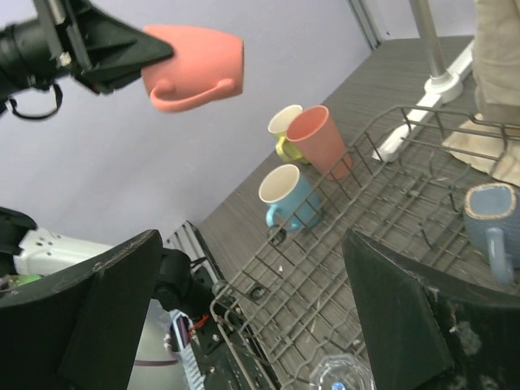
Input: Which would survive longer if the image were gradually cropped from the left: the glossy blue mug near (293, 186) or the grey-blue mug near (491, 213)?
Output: the grey-blue mug
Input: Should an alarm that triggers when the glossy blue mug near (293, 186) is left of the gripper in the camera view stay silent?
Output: yes
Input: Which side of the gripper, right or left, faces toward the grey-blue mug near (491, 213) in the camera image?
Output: right
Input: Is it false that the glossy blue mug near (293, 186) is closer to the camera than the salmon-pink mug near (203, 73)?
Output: yes
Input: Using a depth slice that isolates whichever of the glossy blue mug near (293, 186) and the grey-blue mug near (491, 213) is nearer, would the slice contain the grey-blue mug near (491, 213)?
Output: yes
